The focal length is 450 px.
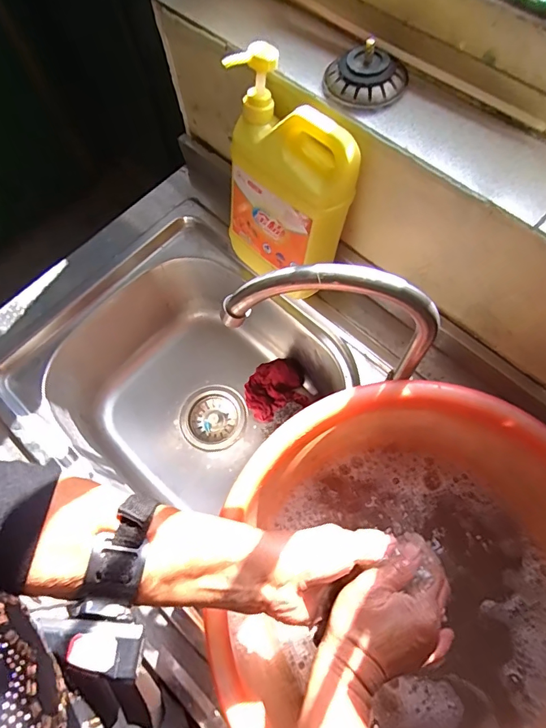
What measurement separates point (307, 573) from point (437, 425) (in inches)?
9.41

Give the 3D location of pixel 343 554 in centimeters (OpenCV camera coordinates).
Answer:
(5.3, 14.1, 33.4)

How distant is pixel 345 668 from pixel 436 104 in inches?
19.03

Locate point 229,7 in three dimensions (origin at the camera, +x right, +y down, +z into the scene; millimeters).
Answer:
(-49, -406, 511)

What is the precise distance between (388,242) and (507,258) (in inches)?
5.26

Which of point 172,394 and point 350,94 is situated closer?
point 350,94

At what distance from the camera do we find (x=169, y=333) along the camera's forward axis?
2.553 feet

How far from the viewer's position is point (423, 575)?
34.3 cm

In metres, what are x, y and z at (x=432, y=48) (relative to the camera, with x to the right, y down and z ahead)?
(0.148, -0.294, 0.418)

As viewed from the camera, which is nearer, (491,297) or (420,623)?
(420,623)

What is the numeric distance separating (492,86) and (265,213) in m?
0.248

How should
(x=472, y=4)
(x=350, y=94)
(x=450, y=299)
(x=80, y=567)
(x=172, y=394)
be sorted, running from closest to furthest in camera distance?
1. (x=80, y=567)
2. (x=472, y=4)
3. (x=350, y=94)
4. (x=450, y=299)
5. (x=172, y=394)

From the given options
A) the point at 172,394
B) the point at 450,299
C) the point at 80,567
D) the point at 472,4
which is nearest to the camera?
the point at 80,567

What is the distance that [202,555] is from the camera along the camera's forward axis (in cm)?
31.3

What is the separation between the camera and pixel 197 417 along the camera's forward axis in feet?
2.534

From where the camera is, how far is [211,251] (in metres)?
0.669

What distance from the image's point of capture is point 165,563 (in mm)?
305

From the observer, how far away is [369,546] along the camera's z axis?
1.144ft

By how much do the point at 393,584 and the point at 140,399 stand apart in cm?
53.9

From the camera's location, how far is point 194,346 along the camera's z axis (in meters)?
0.785

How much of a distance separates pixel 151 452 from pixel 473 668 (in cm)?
51.5

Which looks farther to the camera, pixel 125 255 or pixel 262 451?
pixel 125 255

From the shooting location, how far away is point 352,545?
339 millimetres
